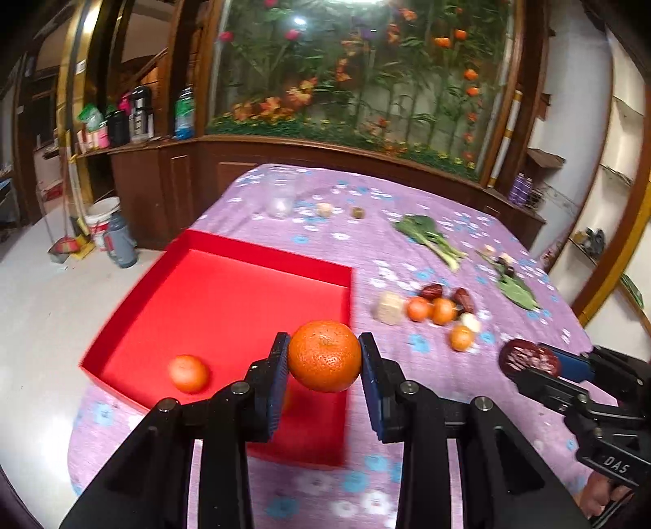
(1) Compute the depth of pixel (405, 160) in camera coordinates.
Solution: 129cm
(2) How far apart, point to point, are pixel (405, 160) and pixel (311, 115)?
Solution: 60cm
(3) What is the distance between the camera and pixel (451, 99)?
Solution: 109cm
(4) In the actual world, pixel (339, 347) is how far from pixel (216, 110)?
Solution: 157cm
